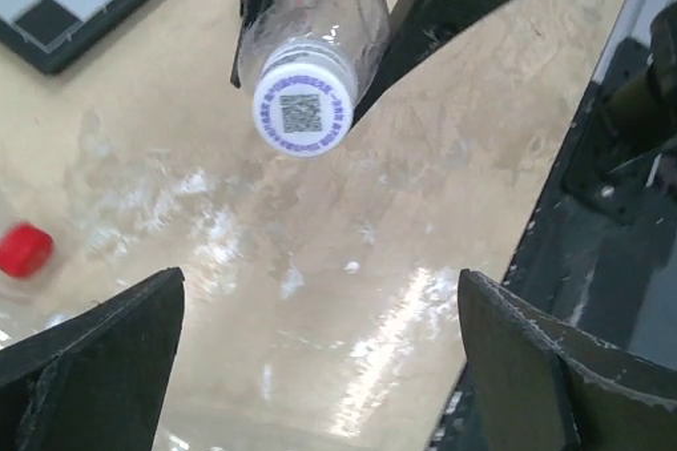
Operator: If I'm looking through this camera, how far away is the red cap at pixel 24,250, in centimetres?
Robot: 30.4 centimetres
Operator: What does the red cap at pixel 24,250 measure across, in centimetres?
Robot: 2.9 centimetres
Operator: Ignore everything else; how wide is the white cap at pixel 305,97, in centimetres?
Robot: 2.8 centimetres
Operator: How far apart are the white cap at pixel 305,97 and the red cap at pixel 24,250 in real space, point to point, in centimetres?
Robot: 24.6 centimetres
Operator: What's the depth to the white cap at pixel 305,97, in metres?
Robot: 0.148 metres
